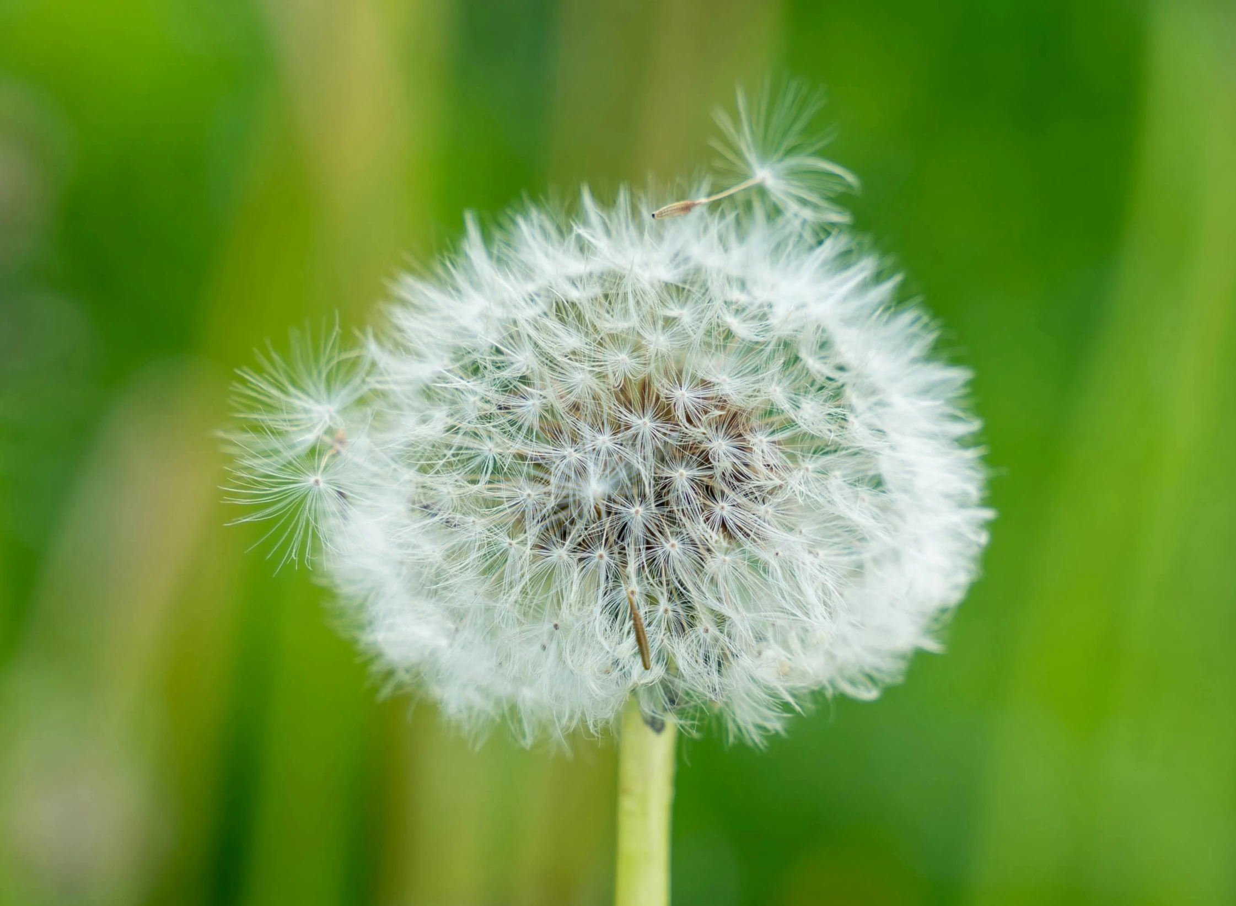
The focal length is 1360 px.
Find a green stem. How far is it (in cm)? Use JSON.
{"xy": [644, 810], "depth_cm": 7.8}
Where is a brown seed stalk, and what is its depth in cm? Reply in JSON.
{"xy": [639, 632], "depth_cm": 7.8}
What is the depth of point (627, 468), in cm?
8.1
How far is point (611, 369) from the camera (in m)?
0.083
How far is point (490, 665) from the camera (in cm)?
8.4
